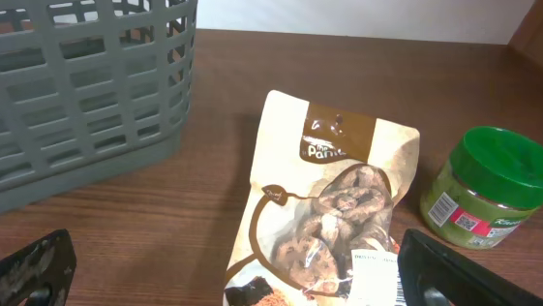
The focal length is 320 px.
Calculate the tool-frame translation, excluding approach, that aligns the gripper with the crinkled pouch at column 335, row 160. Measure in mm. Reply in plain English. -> To line the gripper up with the crinkled pouch at column 335, row 160 in its own frame, it should move 90 mm to the right and 78 mm down.
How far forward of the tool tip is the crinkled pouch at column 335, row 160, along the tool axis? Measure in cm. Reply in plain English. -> In the gripper's forward direction, the gap from the tips to the crinkled pouch at column 335, row 160 measures 19 cm.
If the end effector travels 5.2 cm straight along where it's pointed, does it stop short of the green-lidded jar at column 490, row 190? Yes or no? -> Yes
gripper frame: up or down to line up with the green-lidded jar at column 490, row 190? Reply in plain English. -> In the gripper's own frame, the vertical direction toward the green-lidded jar at column 490, row 190 is down.
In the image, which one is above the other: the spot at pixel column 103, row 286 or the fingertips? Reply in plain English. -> In the image, the fingertips are above the spot at pixel column 103, row 286.
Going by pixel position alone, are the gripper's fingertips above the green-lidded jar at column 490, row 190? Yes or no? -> No.
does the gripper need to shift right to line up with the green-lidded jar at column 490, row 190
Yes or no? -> Yes
